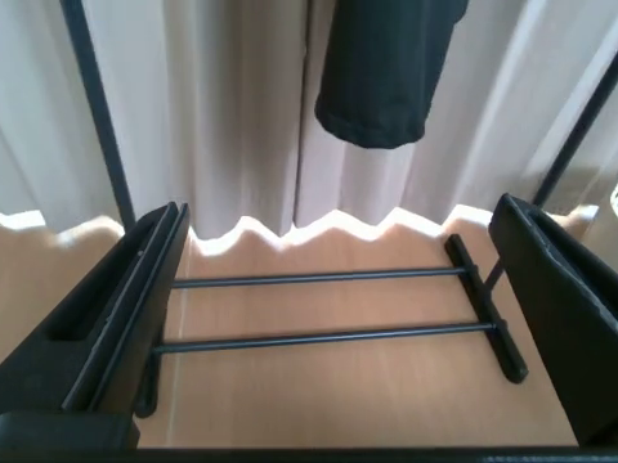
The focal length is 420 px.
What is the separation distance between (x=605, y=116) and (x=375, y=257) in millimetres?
662

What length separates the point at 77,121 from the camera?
0.894 metres

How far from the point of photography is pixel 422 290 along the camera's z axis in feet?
3.434

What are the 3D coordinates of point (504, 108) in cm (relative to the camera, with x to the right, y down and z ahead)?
(48.4, -30.6, 104.4)

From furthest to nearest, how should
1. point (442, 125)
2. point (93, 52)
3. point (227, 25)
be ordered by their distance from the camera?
point (442, 125)
point (227, 25)
point (93, 52)

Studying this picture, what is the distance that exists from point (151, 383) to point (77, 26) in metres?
0.617

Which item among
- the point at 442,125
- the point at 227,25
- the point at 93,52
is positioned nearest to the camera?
the point at 93,52

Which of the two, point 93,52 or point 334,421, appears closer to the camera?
point 93,52

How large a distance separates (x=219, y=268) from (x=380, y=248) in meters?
0.429

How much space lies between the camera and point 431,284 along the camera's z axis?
3.477 ft

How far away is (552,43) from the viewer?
91.1cm

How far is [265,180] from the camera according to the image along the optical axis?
3.335 feet

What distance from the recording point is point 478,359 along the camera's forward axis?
3.005 ft

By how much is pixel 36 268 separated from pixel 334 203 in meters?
0.759

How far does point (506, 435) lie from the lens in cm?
79.8

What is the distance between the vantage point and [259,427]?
775 mm

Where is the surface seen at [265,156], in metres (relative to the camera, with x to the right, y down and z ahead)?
(-0.099, -0.173, 0.968)

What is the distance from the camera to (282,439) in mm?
764

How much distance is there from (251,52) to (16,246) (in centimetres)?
77.6

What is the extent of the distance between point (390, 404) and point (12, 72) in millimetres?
973

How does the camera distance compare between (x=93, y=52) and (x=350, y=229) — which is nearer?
(x=93, y=52)

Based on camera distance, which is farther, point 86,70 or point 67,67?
point 67,67

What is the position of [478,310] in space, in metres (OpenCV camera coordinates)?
(0.402, 0.188, 1.002)
